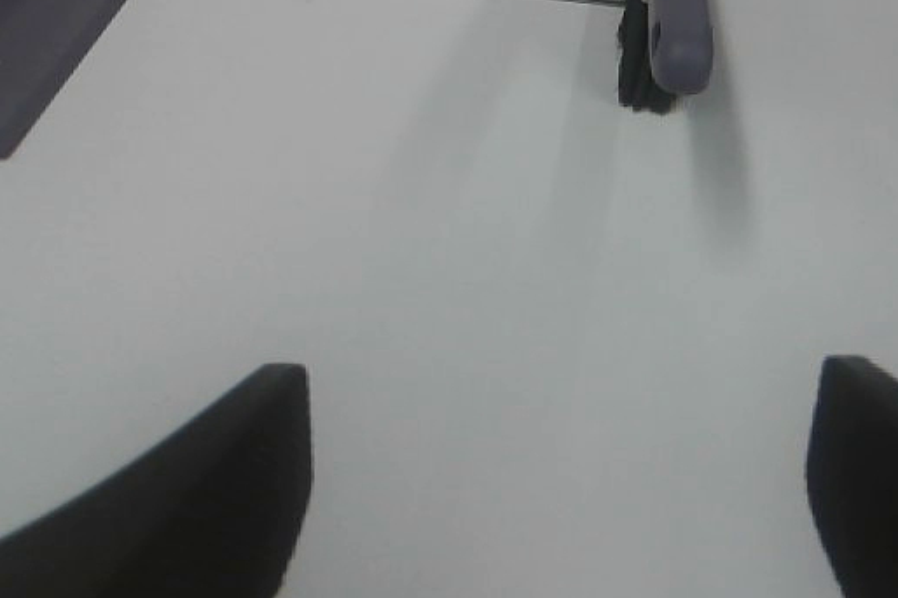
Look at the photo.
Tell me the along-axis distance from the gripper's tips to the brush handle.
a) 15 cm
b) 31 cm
b) 31 cm
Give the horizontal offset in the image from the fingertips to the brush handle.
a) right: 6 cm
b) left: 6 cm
a) right: 6 cm
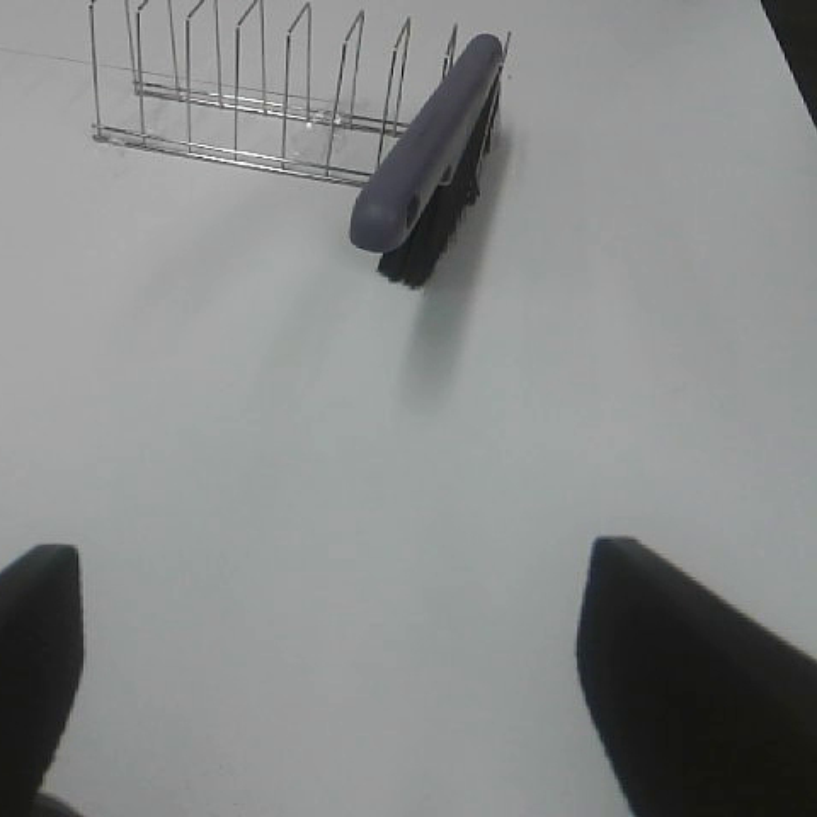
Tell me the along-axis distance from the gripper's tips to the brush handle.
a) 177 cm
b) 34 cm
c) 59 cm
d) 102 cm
b) 34 cm
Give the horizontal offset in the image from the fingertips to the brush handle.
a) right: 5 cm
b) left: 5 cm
a) right: 5 cm
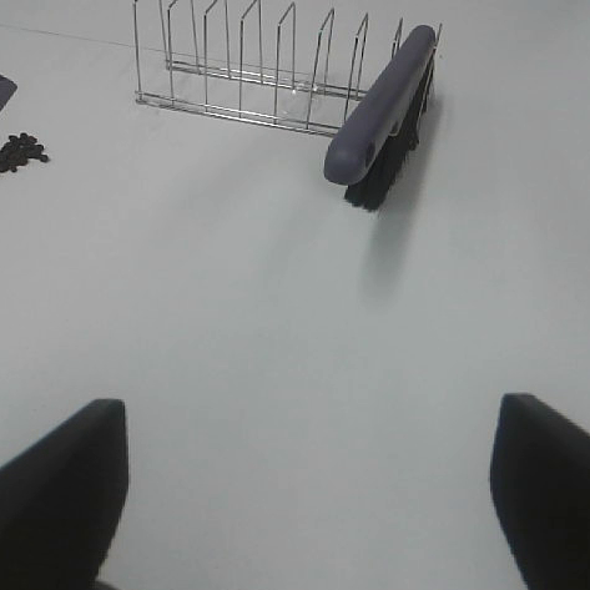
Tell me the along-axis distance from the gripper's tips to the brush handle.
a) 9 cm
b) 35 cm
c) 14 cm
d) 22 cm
b) 35 cm
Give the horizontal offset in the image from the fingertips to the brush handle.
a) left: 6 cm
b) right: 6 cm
b) right: 6 cm
